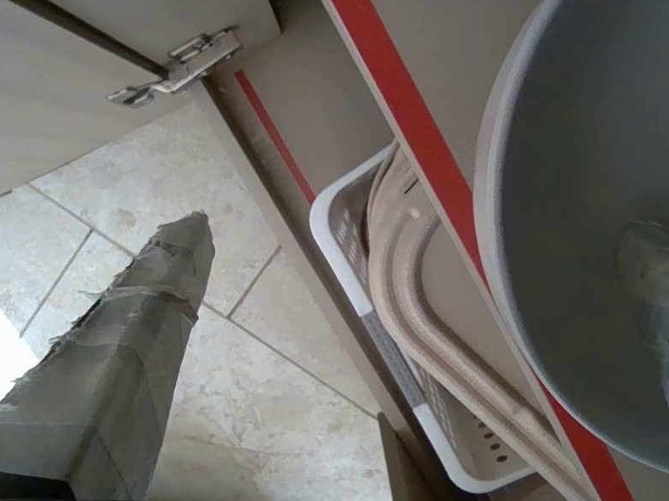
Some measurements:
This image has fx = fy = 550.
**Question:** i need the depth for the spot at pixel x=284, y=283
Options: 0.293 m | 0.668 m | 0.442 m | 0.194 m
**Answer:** 0.668 m

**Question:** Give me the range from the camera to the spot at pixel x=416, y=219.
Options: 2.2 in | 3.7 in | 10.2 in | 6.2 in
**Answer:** 10.2 in

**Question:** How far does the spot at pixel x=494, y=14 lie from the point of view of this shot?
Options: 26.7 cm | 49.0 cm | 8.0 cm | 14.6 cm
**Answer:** 14.6 cm

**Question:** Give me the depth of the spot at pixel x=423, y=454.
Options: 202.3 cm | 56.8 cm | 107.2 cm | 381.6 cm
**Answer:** 56.8 cm

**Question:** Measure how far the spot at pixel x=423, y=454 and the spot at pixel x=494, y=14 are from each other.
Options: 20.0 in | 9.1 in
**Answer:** 20.0 in

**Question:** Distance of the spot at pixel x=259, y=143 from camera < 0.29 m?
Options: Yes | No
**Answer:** No

